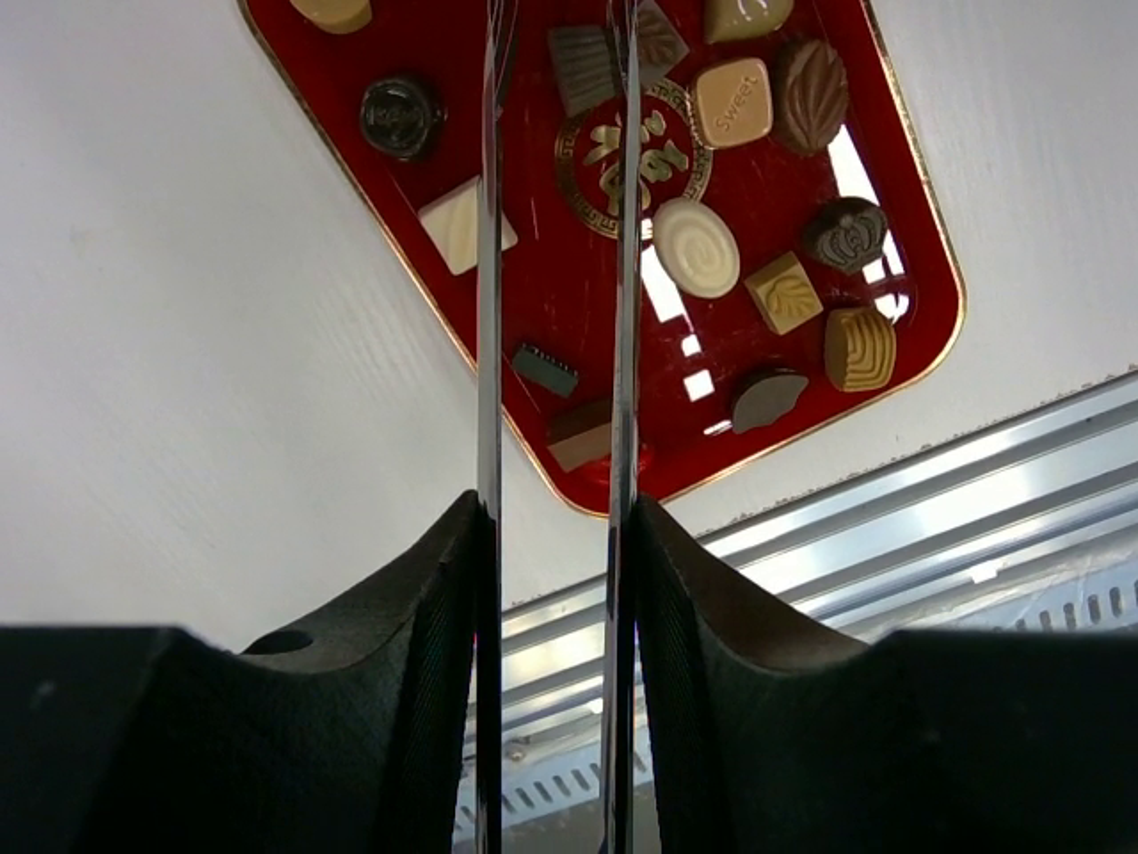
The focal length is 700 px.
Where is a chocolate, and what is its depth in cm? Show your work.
Position in the image: (811, 89)
Opposite edges: (774, 97), (847, 97)
Span in pixels = 847 - 774 = 73 px
True span ≈ 2.3 cm
Distance = focal length · true span / span in pixels = 700 · 2.3 / 73 = 22.1 cm
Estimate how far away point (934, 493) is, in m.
0.300
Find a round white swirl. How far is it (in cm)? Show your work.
Position in the image: (697, 248)
Opposite edges: (658, 211), (732, 285)
Span in pixels = √((732 - 658)² + (285 - 211)²) = 105 px
True span ≈ 3.7 cm
Distance = focal length · true span / span in pixels = 700 · 3.7 / 105 = 24.7 cm
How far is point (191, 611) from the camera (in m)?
0.324
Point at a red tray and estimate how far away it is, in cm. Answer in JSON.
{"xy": [559, 274], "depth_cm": 25.9}
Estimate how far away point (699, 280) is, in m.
0.247
